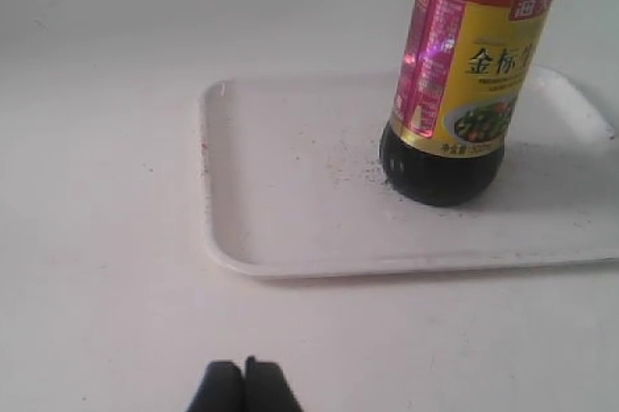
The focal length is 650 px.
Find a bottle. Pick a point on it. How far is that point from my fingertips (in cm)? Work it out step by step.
Where the fingertips would meet: pixel (244, 408), depth ≈ 12.0 cm
Bottle: pixel (460, 79), depth ≈ 31.0 cm
Ahead = object depth - fingertip depth = 31.0 - 12.0 = 19.0 cm
Right of the fingertips ≈ 10.5 cm
Down from the fingertips ≈ -10.6 cm
Distance = √(ahead² + right² + down²) = √(19.0² + 10.5² + (-10.6)²) = 24.2 cm
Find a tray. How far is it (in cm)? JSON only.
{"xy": [302, 213], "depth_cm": 36.4}
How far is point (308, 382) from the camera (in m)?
0.28
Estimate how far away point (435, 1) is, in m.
0.30
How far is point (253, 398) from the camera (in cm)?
10.0
